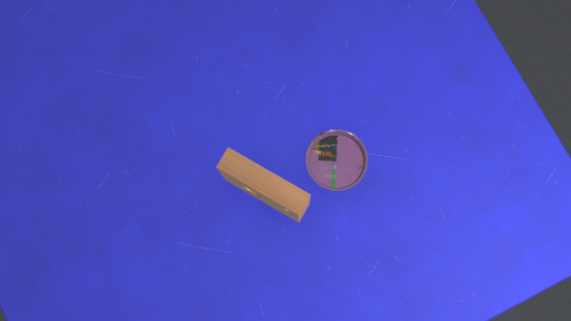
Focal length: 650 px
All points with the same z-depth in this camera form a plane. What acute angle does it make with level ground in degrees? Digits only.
10
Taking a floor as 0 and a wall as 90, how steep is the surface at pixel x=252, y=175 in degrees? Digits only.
0
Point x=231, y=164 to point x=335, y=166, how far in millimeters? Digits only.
143
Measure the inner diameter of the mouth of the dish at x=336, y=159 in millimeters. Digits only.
68
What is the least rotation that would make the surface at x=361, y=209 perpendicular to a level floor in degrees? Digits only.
90
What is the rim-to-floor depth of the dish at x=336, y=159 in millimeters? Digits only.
11
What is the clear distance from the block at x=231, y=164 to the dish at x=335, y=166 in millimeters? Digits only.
23
